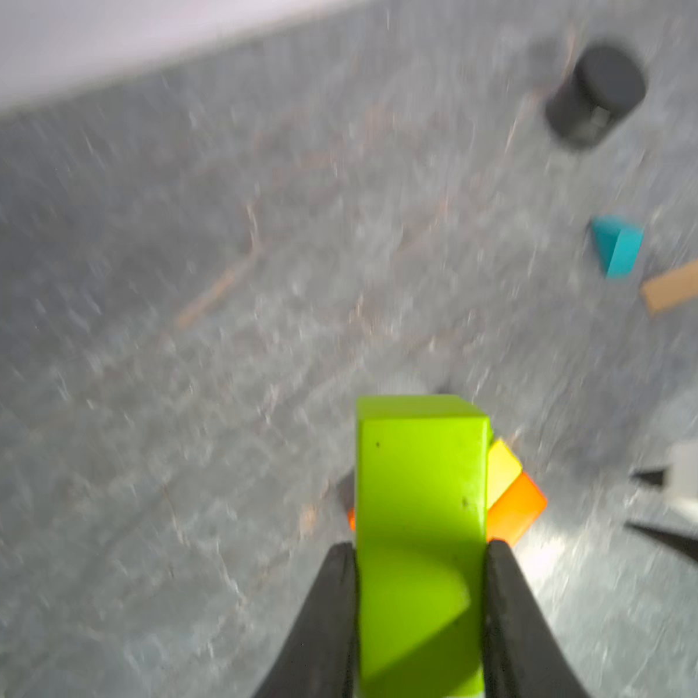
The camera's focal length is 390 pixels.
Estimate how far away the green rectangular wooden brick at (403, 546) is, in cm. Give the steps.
Physical span ~ 2.7 cm
Edges: (356, 545), (485, 548)
Span in the image = sqrt((485 - 356)**2 + (548 - 545)**2) = 129 px
Depth = focal length * physical span / span in the image = 390 * 2.7 / 129 = 8.2 cm
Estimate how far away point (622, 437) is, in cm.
35.6
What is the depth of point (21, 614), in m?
0.245
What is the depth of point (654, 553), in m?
0.342
